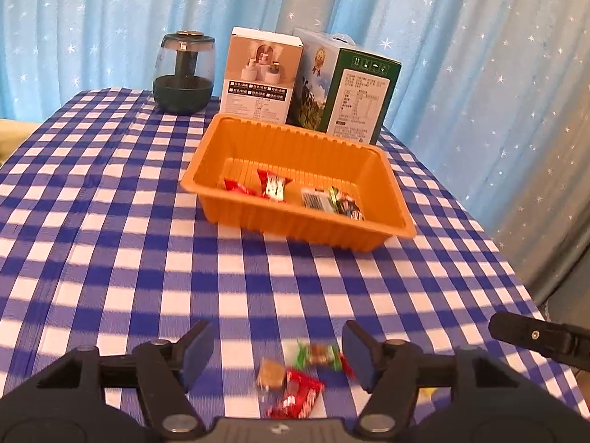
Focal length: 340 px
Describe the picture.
A robot gripper faces a table with a blue and white checkered cloth, holding small wrapped candies, an orange bin with more candies in it, two boxes and a dark clear-topped container, with light blue curtains behind.
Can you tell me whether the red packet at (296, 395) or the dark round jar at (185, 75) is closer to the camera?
The red packet.
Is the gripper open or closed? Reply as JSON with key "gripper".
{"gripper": "open"}
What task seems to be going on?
The gripper seems to be moving small wrapped candies from the table into the orange bin.
